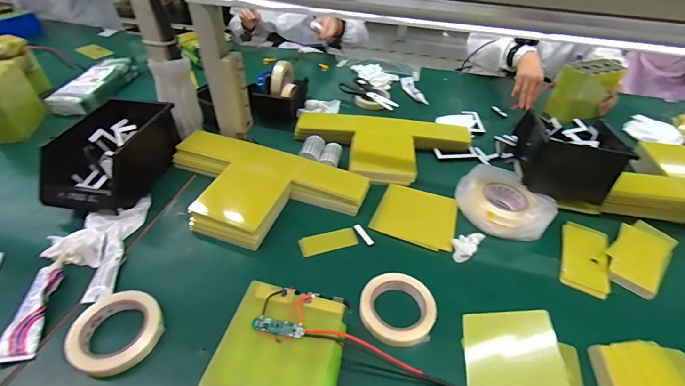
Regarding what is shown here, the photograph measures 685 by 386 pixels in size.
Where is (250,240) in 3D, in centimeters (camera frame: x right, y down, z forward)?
(-16.1, 8.4, 60.7)

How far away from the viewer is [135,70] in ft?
3.445

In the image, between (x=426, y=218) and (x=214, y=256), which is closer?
(x=214, y=256)

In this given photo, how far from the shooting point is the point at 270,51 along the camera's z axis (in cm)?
134.2

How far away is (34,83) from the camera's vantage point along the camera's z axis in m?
0.894

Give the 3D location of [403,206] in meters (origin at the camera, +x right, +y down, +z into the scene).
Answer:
(0.123, 0.027, 0.697)

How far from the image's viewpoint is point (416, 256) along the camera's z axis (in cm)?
62.0

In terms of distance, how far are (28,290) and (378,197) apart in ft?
1.910

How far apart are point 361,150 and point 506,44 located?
1.979 ft

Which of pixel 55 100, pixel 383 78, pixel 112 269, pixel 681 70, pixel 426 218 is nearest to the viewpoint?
pixel 112 269

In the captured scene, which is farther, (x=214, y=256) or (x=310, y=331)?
(x=214, y=256)

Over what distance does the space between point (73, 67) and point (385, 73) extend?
0.925 meters

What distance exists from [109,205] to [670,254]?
3.294 feet

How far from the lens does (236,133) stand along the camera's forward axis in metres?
0.796

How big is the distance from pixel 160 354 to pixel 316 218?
1.074 ft

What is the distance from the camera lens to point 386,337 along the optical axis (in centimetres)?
50.2

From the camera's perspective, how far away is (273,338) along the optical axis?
426 millimetres

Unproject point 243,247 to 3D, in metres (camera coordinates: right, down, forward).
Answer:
(-0.173, 0.096, 0.603)

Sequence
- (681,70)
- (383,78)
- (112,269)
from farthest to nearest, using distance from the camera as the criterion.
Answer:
(681,70) > (383,78) > (112,269)

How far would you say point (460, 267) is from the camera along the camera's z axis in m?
0.602

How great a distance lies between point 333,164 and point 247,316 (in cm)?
39.8

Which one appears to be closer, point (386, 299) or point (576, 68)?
point (386, 299)

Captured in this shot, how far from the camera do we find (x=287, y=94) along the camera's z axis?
889 millimetres
